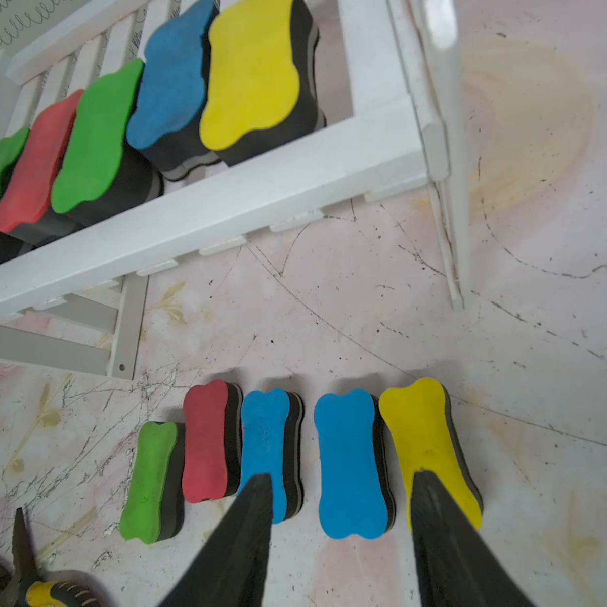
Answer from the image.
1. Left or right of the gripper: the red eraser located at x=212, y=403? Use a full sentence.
Measured against the claw, the red eraser located at x=212, y=403 lies left.
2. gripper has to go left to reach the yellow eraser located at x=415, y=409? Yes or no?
no
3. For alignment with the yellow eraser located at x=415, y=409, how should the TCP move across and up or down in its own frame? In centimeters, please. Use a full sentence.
To center the yellow eraser located at x=415, y=409 on the tool axis, the gripper moves 4.1 cm right and 4.6 cm down.
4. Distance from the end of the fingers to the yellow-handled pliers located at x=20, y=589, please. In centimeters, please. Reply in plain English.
Straight-line range from the fingertips to the yellow-handled pliers located at x=20, y=589: 32.9 cm.
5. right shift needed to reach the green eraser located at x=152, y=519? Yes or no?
no
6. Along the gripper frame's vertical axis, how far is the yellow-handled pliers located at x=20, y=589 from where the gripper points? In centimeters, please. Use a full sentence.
The TCP, moving up or down in the gripper's frame to center on the yellow-handled pliers located at x=20, y=589, needs to go 21.1 cm down.
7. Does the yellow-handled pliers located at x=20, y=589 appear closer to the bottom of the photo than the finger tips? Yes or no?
Yes.
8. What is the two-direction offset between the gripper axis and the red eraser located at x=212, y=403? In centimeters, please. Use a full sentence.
To center the red eraser located at x=212, y=403 on the tool axis, the gripper moves 9.0 cm left and 8.2 cm down.
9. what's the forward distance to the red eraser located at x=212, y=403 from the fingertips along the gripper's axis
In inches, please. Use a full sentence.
Measured along the approach axis, the fingertips are short of the red eraser located at x=212, y=403 by 4.7 in.
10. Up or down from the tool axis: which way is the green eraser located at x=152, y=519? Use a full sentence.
In the gripper's own frame, pointing straight at the green eraser located at x=152, y=519 requires the gripper to move down.
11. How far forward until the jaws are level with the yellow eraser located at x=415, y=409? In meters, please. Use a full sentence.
In the gripper's forward direction, the gap from the tips to the yellow eraser located at x=415, y=409 measures 0.078 m.
